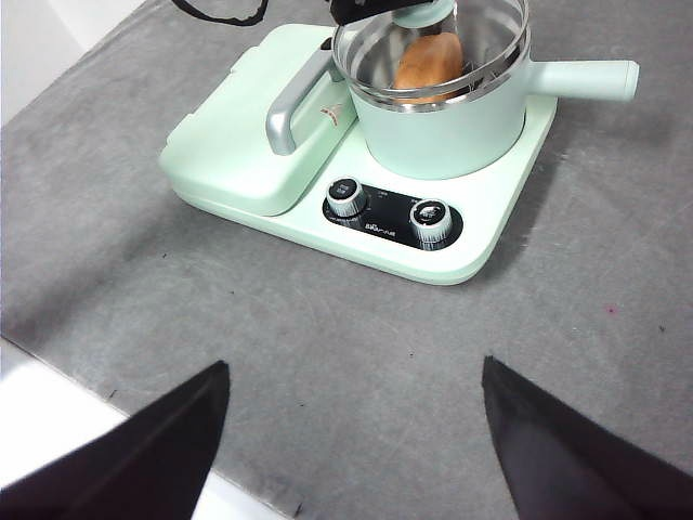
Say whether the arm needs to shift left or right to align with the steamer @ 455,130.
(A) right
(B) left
(A)
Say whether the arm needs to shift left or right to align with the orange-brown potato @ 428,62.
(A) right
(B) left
(A)
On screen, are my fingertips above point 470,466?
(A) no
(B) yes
(B)
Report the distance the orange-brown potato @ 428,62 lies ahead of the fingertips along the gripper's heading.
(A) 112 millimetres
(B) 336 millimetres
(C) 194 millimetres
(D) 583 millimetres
(B)
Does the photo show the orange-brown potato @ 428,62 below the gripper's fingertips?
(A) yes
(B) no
(B)
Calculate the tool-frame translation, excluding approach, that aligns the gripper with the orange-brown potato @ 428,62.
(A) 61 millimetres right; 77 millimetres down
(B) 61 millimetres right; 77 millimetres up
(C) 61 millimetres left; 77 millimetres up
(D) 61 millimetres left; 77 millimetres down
(B)
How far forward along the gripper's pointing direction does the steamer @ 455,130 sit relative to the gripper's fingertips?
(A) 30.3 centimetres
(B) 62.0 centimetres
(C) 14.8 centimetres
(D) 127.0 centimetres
(A)
